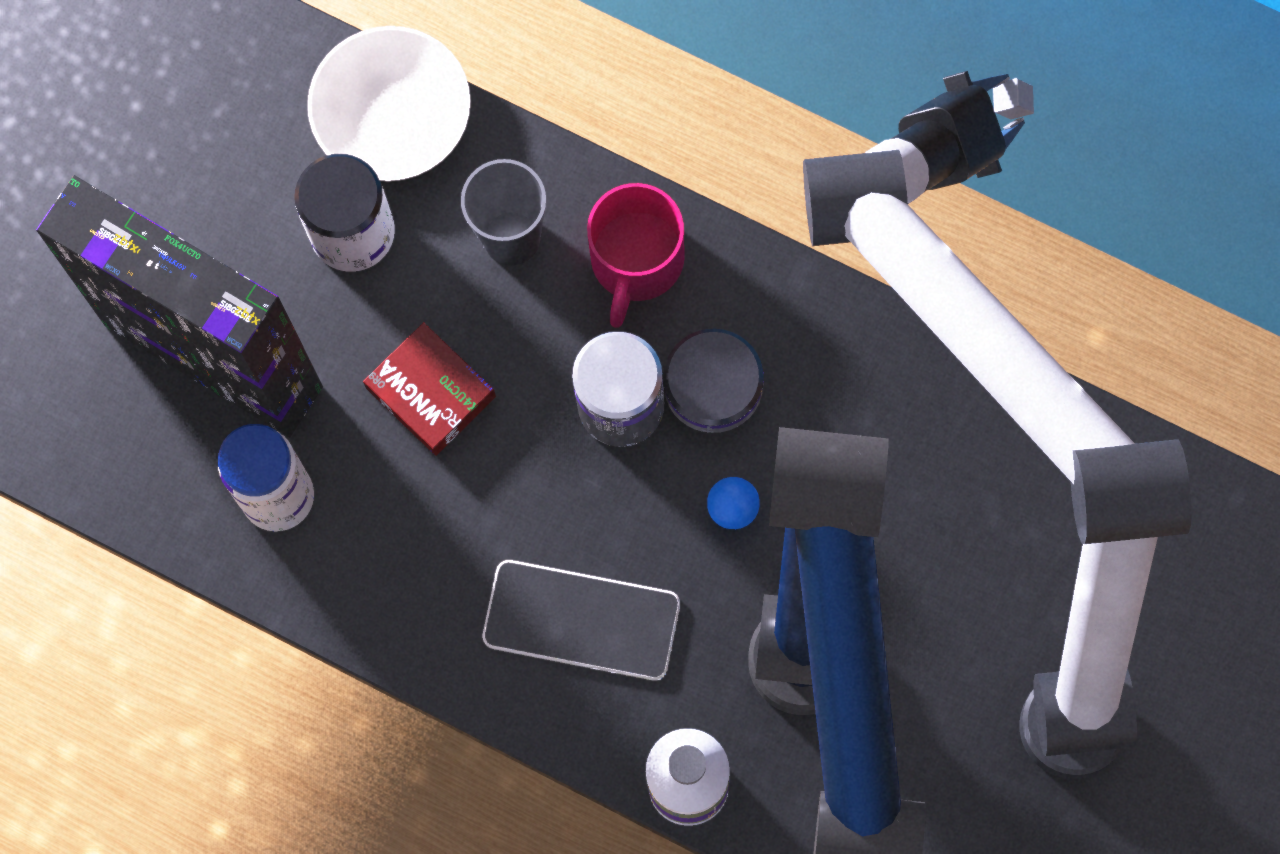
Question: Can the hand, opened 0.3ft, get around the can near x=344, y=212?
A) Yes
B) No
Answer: A

